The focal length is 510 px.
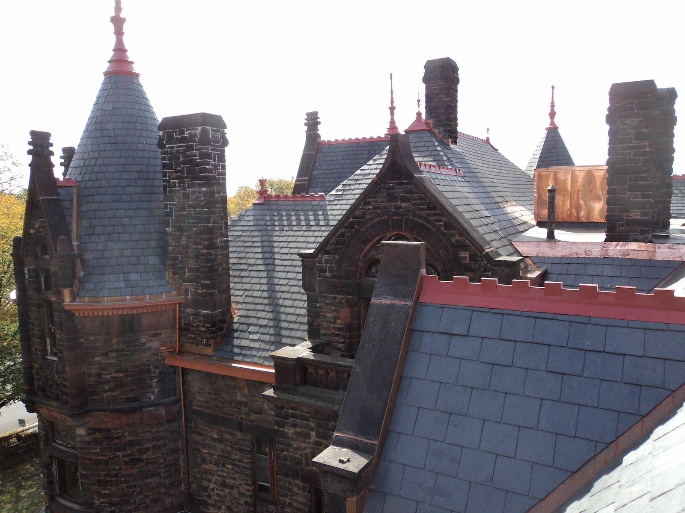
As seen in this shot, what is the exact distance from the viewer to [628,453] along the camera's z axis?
4422 mm

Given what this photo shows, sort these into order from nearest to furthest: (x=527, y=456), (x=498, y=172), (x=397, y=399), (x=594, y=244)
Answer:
(x=527, y=456) < (x=397, y=399) < (x=594, y=244) < (x=498, y=172)

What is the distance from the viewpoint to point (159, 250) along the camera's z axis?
12055 mm

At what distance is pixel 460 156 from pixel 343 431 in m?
10.6

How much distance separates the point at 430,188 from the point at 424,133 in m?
5.53

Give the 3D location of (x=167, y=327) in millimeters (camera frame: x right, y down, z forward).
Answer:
(-4073, 1656, 11781)

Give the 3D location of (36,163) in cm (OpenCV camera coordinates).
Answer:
(-691, -209, 1144)

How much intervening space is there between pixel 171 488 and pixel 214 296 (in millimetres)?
4588

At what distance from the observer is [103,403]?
11.3 m

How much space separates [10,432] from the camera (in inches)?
826

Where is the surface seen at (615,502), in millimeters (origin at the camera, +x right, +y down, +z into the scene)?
(2040, 1839, 3791)

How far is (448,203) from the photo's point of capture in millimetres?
8984

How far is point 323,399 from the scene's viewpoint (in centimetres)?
885

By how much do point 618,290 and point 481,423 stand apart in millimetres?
2061

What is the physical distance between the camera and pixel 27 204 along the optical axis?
11.8 metres

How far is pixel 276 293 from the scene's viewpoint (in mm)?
12453

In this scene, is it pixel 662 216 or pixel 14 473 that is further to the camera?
pixel 14 473

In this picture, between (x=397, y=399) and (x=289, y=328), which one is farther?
(x=289, y=328)

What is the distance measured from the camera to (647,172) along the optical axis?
408 inches

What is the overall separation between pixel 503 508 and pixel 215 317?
8.32 meters

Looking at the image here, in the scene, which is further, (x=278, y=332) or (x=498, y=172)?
(x=498, y=172)

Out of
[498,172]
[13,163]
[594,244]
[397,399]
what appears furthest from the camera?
[13,163]

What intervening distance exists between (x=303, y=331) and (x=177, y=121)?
560cm
